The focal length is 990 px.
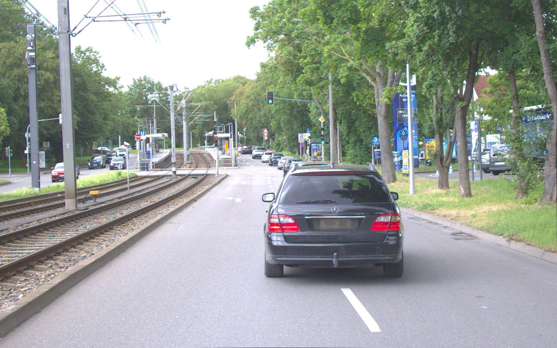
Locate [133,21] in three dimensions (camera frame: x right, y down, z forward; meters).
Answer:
(-4.55, -4.68, 31.49)

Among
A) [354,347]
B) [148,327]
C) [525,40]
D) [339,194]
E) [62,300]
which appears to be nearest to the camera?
[354,347]

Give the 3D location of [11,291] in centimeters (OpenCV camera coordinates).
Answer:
(-300, 137, 1126)

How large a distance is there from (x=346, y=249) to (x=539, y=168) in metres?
13.7

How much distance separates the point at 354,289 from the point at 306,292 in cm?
64

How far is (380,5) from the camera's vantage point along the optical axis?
27.1 m

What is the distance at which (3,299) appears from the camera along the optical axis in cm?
1069

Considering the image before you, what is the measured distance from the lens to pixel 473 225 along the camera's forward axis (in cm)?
2087

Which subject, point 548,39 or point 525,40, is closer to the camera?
point 548,39

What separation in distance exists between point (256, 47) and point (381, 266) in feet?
118

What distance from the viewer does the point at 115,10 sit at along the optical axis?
31513mm

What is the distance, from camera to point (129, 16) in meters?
30.4

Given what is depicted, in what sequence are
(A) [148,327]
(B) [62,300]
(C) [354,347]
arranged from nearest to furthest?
(C) [354,347] → (A) [148,327] → (B) [62,300]

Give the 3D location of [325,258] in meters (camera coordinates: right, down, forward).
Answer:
(0.57, 1.03, 11.65)

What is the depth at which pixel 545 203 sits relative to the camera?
22204 mm

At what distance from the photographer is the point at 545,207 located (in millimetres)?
21310

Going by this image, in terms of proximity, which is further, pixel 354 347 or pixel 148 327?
pixel 148 327

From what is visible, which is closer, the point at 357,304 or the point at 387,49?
the point at 357,304

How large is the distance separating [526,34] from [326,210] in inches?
516

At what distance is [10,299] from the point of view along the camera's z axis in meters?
10.6

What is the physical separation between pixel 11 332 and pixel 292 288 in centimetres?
423

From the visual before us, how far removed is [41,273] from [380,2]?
16339mm

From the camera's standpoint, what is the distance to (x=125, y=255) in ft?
51.6
